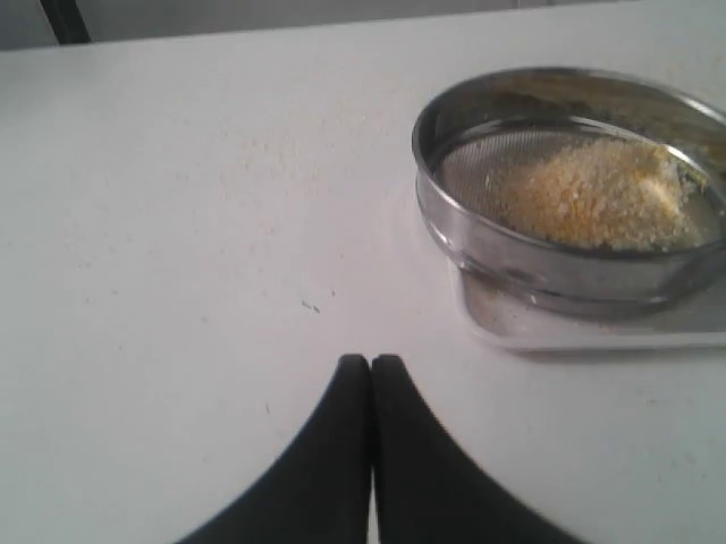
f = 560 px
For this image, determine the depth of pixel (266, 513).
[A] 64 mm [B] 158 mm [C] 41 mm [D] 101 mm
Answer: A
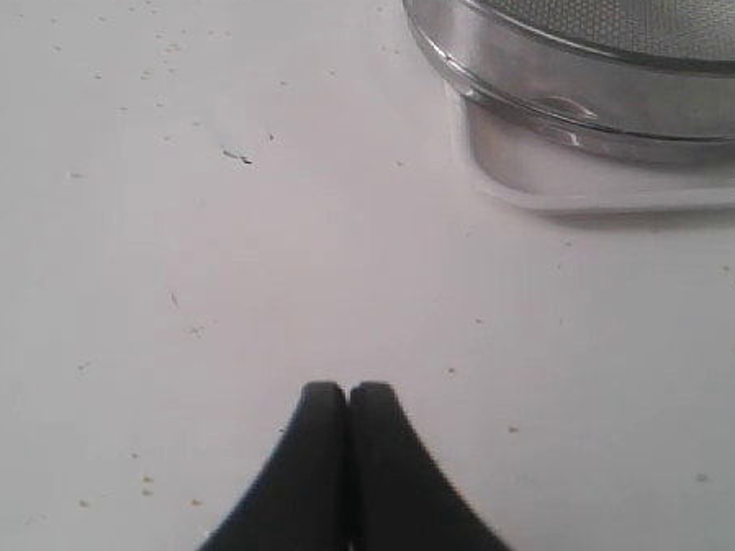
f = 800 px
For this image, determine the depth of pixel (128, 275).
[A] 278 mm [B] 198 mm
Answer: A
